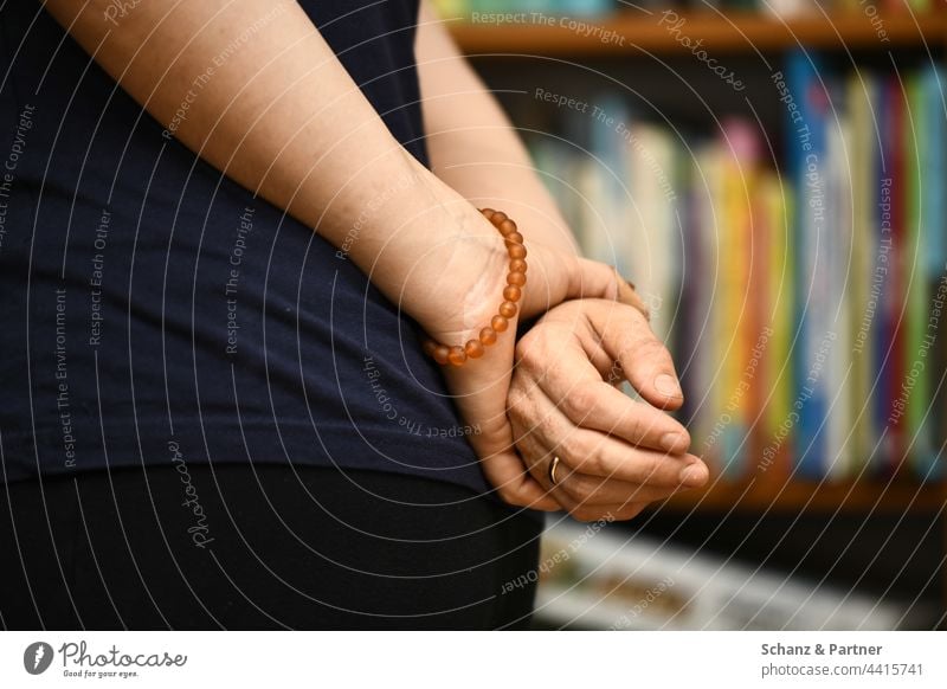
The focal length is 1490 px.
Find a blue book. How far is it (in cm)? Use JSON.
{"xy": [807, 257], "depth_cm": 101.3}
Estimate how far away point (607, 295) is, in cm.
65.3
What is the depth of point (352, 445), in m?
0.564
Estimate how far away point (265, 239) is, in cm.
56.6
